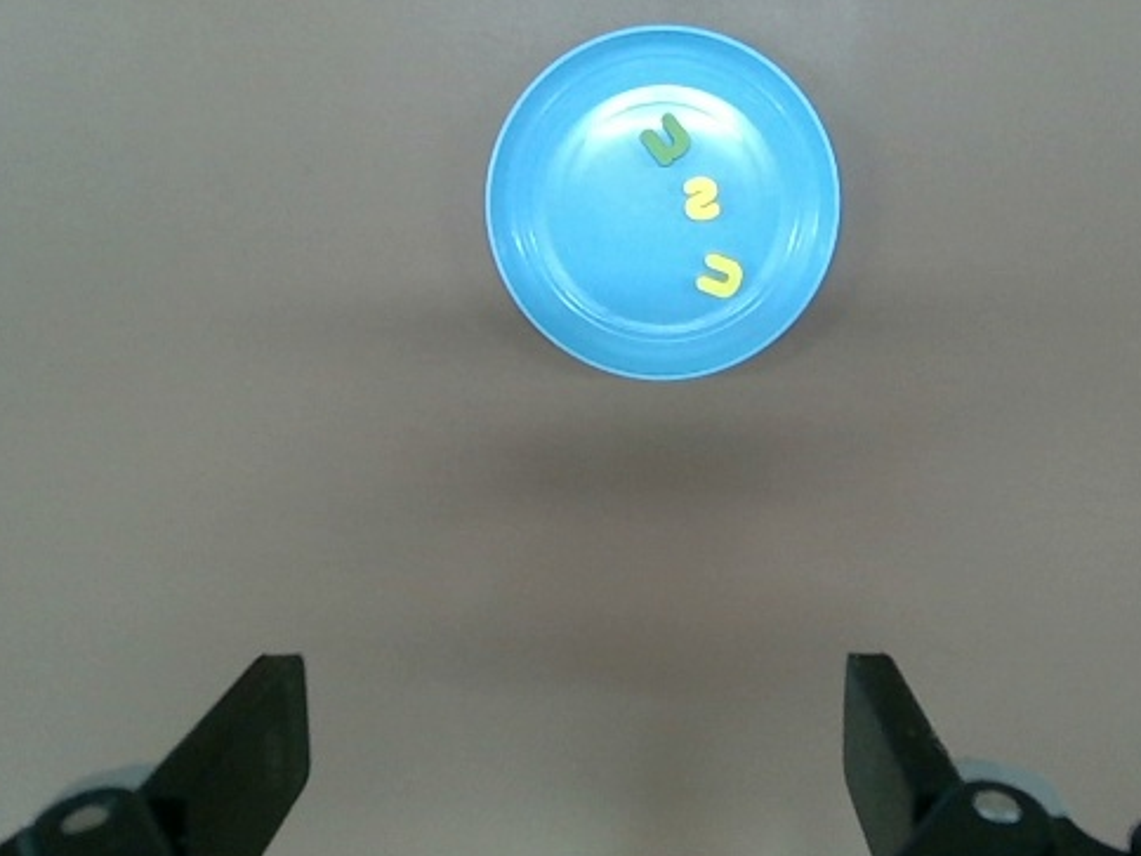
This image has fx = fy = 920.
<question>Ignore everything else; how wide is the blue plate?</question>
<answer>Around 7.7 inches across.</answer>
